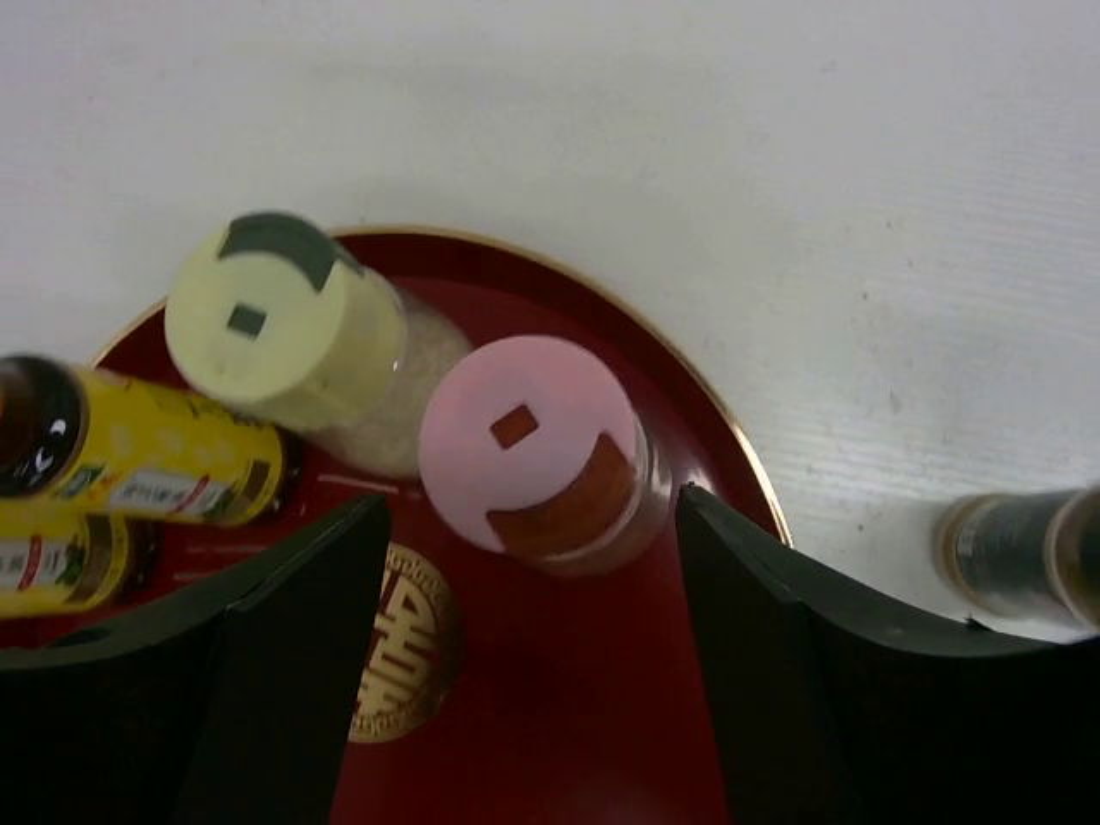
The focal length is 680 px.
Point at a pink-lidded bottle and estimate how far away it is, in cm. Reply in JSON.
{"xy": [543, 471], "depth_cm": 13.9}
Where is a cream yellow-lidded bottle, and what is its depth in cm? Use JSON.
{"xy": [284, 330], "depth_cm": 15.4}
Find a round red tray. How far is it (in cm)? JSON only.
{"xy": [556, 708], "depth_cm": 23.3}
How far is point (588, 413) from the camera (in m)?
0.140
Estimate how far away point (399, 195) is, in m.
0.282
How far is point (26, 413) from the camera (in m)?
0.155
